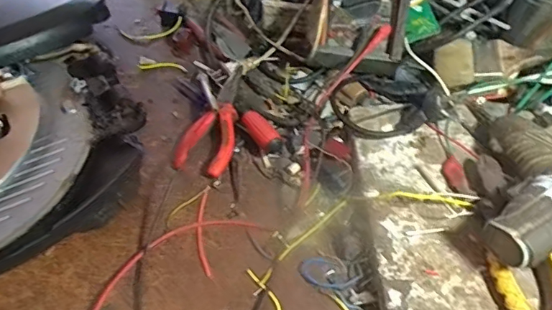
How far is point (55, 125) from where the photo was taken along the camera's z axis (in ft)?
1.518

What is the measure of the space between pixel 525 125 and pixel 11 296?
476mm

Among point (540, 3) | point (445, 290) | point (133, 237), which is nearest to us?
point (445, 290)

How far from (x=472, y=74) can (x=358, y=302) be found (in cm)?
29.9

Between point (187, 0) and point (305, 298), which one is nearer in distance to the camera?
point (305, 298)

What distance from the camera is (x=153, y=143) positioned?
0.549 metres

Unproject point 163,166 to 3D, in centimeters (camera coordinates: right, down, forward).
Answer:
(-11.7, 1.2, 52.3)

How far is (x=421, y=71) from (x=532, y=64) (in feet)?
0.389

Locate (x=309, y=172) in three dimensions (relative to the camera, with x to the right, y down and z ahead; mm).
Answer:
(34, 18, 507)

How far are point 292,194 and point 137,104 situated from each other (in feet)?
0.572

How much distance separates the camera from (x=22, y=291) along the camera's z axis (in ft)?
1.397

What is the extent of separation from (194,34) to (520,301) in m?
0.485

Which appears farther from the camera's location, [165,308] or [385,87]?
[385,87]

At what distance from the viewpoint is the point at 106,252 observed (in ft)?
1.482

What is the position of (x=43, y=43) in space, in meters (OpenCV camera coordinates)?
(-0.240, -0.115, 0.518)

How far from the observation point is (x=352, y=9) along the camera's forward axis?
23.03 inches

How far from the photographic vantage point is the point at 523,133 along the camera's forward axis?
0.460m

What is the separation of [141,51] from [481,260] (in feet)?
1.571

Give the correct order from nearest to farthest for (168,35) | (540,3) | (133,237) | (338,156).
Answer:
(133,237) < (338,156) < (540,3) < (168,35)

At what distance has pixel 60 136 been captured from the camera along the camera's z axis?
454 millimetres

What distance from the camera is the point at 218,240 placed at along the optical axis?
469 millimetres

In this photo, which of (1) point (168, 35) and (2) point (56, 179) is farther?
(1) point (168, 35)

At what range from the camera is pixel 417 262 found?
420 mm
